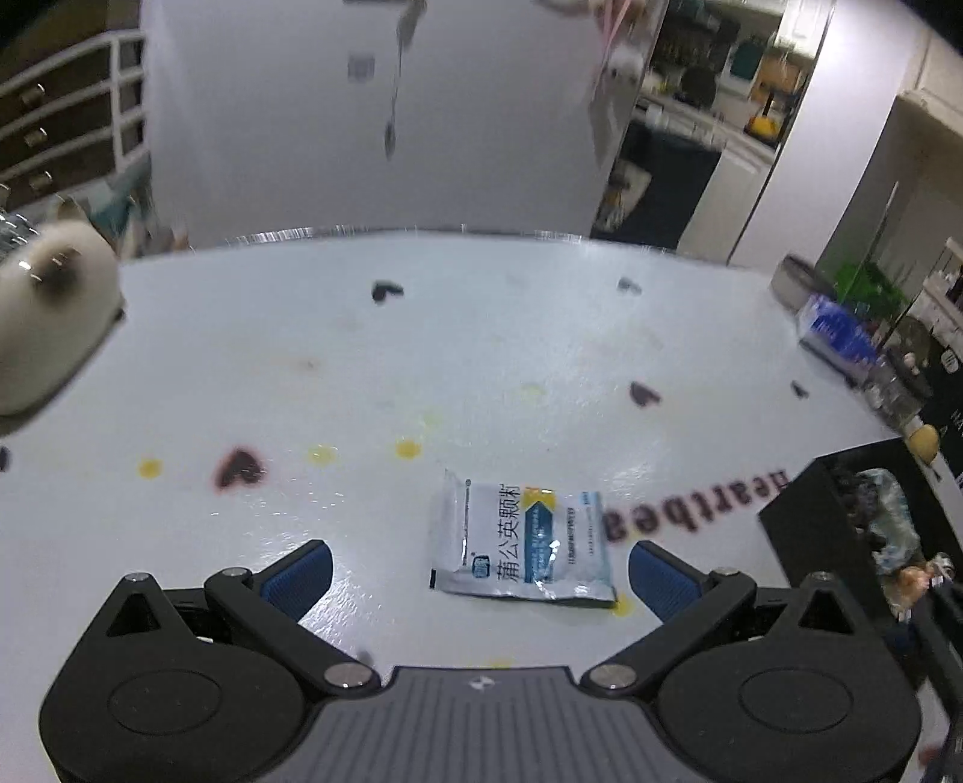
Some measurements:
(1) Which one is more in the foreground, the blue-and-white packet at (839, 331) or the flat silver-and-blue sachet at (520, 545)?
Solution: flat silver-and-blue sachet
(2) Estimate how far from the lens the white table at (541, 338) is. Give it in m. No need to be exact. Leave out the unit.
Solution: 0.36
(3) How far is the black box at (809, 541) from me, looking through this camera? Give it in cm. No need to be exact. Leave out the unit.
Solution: 23
